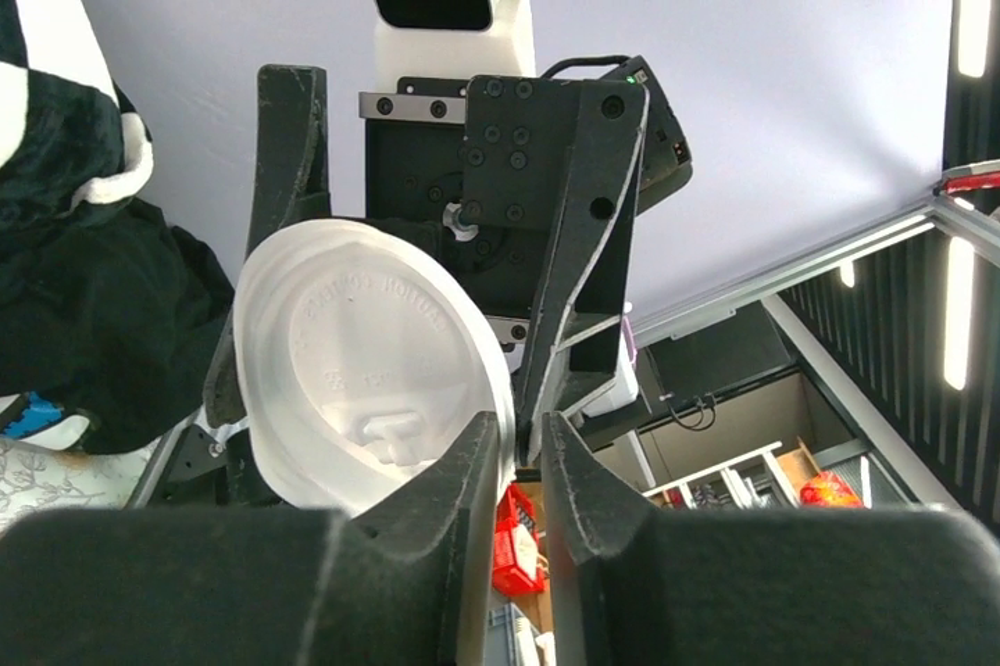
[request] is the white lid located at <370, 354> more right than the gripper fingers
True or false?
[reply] false
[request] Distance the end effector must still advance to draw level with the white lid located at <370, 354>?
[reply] 0.7 in
